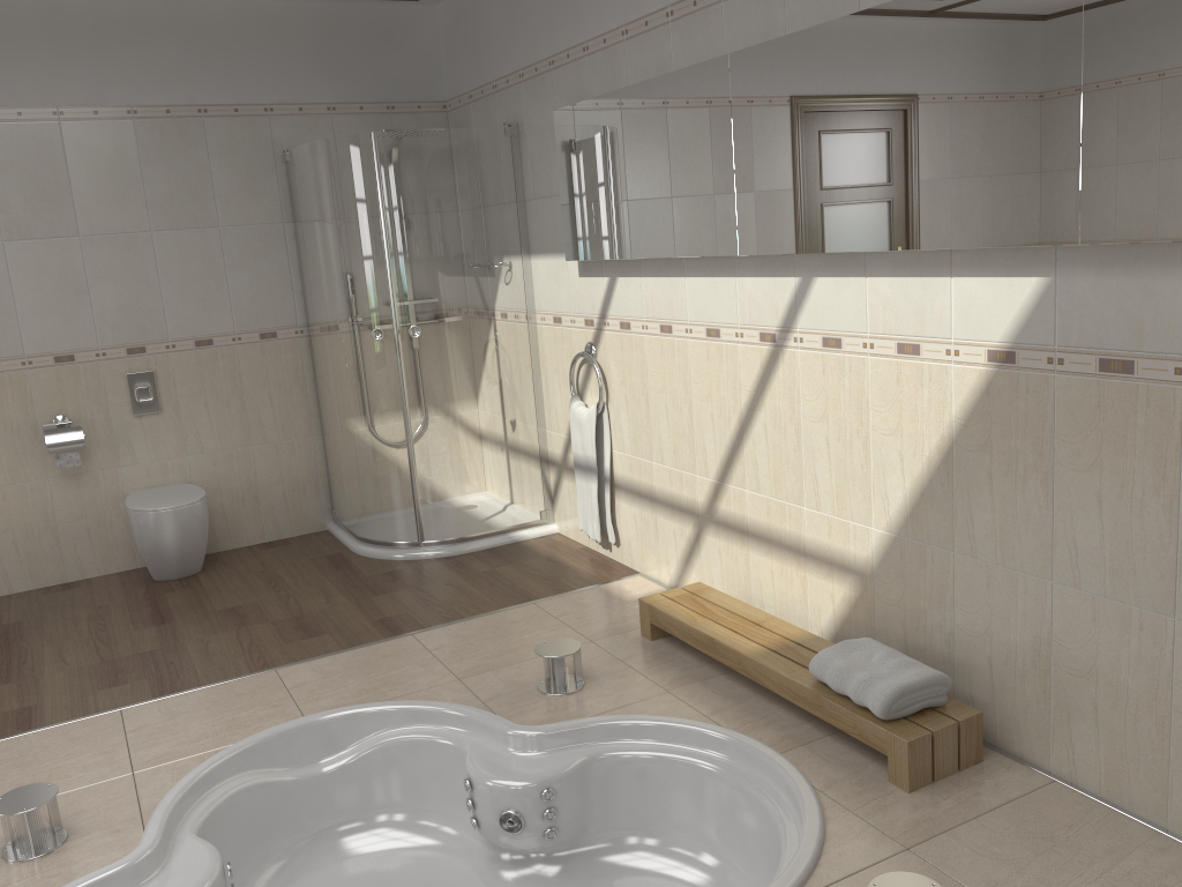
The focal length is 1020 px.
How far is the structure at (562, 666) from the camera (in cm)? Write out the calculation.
Edges: (559, 637), (559, 695)
True size ≈ 18.4 cm
Size in the image = 695 − 637 = 58 px
Distance from the camera = focal length × true size / size in the image = 1020 × 18.4 / 58 = 323.6 cm
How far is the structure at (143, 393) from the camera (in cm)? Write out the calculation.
Edges: (140, 372), (147, 414)
True size ≈ 20.3 cm
Size in the image = √((147 − 140)² + (414 − 372)²) = 43 px
Distance from the camera = focal length × true size / size in the image = 1020 × 20.3 / 43 = 481.5 cm
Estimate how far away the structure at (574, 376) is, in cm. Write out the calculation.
Edges: (590, 342), (597, 412)
True size ≈ 30.0 cm
Size in the image = √((597 − 590)² + (412 − 342)²) = 70 px
Distance from the camera = focal length × true size / size in the image = 1020 × 30.0 / 70 = 437.1 cm
